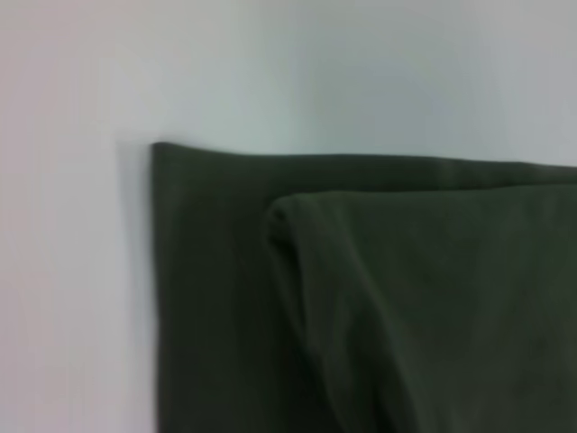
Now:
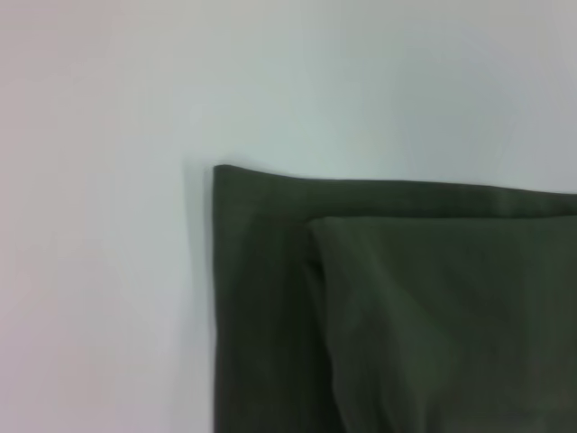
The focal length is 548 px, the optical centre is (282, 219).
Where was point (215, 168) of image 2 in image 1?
[152, 146]
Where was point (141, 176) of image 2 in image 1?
[67, 157]
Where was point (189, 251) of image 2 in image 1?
[128, 238]
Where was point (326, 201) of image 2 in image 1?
[273, 178]
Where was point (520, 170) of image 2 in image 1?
[462, 140]
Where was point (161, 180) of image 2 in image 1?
[92, 162]
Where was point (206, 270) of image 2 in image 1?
[147, 257]
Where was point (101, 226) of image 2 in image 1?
[25, 215]
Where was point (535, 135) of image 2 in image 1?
[475, 105]
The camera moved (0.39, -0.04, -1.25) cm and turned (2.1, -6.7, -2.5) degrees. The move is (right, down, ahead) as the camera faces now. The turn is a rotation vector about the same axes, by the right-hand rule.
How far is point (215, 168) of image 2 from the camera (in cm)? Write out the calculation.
In image 1: (152, 146)
Lens distortion: small
Corrected for the turn = (152, 146) rotated by (-2.1, 6.7, 2.5) degrees = (221, 164)
Parallax in x = 221 - 215 = 6 px, too small to triangulate
Depth by eye ~ 22.5 cm
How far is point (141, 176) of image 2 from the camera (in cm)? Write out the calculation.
In image 1: (67, 157)
Lens distortion: small
Corrected for the turn = (67, 157) rotated by (-2.1, 6.7, 2.5) degrees = (141, 172)
Parallax in y = 172 - 176 = -4 px, too small to triangulate
Depth by eye ~ 22.0 cm
